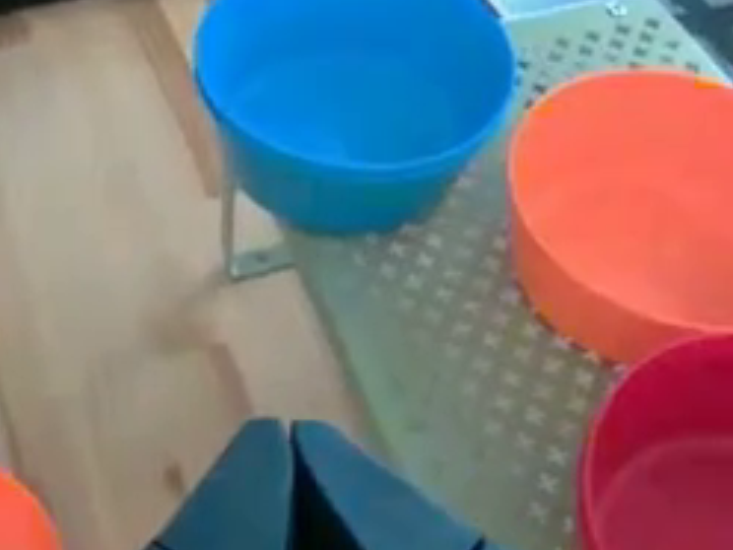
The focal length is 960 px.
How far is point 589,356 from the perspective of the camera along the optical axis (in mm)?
360

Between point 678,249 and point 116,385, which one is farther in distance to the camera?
point 116,385

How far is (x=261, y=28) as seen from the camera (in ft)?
1.29

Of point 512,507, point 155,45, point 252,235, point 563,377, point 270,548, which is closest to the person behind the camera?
point 270,548

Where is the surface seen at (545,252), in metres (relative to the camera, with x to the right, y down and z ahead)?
(0.057, -0.007, 0.327)

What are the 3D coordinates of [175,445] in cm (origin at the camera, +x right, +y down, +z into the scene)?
(-9.4, 8.3, 46.3)

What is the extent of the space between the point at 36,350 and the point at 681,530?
32.1cm

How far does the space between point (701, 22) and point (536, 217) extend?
79.32 inches

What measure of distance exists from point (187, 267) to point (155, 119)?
0.12 metres

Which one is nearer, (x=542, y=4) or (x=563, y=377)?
(x=563, y=377)

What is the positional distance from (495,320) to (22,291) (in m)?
0.27

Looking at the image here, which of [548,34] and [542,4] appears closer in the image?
[548,34]

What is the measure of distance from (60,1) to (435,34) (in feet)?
1.20

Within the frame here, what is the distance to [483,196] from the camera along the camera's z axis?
40.5cm

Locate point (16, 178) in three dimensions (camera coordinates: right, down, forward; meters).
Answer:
(-0.209, -0.058, 0.554)

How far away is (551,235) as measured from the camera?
0.39m

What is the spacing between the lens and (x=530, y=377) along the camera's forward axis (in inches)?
13.86

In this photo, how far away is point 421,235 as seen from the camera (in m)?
0.39

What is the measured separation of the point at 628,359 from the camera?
352 mm

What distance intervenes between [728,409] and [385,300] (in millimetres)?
119

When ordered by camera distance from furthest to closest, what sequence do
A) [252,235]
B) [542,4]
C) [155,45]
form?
[542,4] > [155,45] > [252,235]

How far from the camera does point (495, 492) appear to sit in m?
0.32

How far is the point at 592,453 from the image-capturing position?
0.28m
